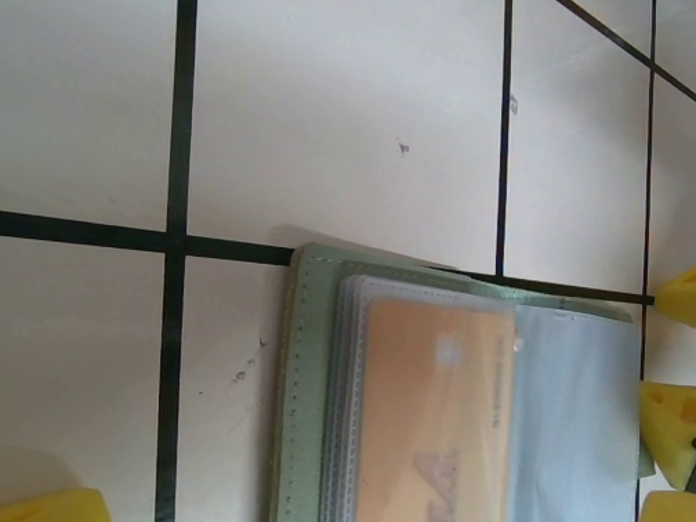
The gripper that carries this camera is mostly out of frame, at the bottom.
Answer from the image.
The horizontal and vertical correction to target the gold-brown credit card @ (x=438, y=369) is 16 mm to the right and 0 mm up.
The camera is separated from the gold-brown credit card by 136 mm.
